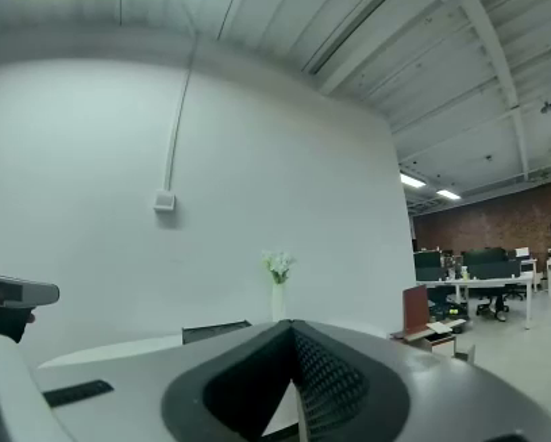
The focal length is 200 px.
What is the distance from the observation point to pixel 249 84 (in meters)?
1.284

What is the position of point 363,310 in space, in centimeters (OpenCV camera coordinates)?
(61.9, 63.3, 129.2)

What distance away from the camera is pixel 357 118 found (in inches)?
69.35

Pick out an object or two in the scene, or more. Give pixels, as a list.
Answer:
- box [216, 330]

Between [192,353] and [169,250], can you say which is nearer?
[192,353]

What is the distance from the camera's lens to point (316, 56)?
57.12 inches

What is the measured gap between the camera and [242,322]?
77.0 centimetres

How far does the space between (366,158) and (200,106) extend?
1.382 m

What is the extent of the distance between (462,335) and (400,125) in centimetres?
324.3

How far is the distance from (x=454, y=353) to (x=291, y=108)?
7.239ft

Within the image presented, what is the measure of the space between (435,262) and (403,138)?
2503 millimetres

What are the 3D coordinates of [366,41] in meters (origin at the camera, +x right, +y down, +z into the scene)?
(0.615, -1.277, 1.086)

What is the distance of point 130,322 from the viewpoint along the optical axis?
73.8 cm

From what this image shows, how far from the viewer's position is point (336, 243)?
1.303m

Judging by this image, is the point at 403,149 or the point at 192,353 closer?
the point at 192,353

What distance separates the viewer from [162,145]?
0.964m

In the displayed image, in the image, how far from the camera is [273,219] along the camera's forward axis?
113.9cm

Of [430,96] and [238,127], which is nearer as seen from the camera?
[238,127]
